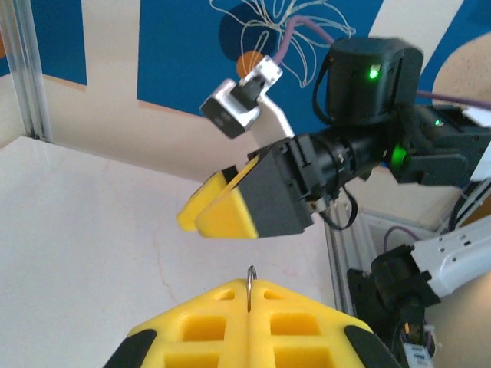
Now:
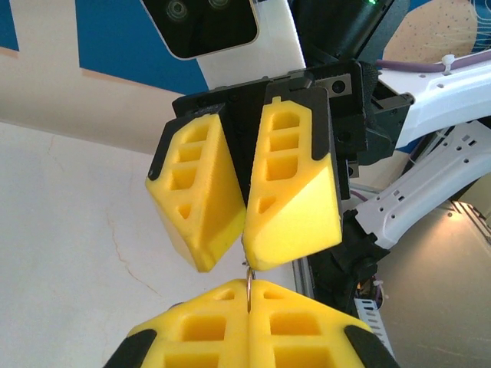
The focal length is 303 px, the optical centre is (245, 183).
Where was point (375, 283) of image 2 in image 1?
[426, 328]
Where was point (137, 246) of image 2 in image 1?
[180, 271]
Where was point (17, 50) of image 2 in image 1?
[85, 84]
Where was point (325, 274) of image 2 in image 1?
[371, 313]
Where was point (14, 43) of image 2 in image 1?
[84, 78]
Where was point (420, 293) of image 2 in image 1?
[479, 345]
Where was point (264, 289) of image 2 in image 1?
on the gripper
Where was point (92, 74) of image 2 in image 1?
[147, 105]
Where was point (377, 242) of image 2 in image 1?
[430, 282]
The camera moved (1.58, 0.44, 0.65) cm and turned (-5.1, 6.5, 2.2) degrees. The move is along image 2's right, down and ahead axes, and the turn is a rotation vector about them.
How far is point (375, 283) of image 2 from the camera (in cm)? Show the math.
Match in image 1: (426, 328)
Lens distortion: small
With the camera's turn undone = (426, 328) rotated by (5.1, -6.5, -2.2) degrees = (381, 283)
Shift in x = 381 − 375 = 6 px, too small to triangulate
Depth by eye ≈ 55.7 cm
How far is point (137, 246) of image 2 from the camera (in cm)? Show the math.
Match in image 1: (180, 271)
Lens distortion: small
With the camera's turn undone = (180, 271) rotated by (5.1, -6.5, -2.2) degrees = (148, 248)
Shift in x = 148 − 137 = 11 px
Pixels from centre = 148 − 245 = -97 px
Depth = (focal length × move right − pixels from centre × move ahead) ÷ shift = (303 × 1.58 − (-97) × 0.65) ÷ 11 = (478.74 − (-63.05)) ÷ 11 = 541.79 ÷ 11 = 49.3 cm
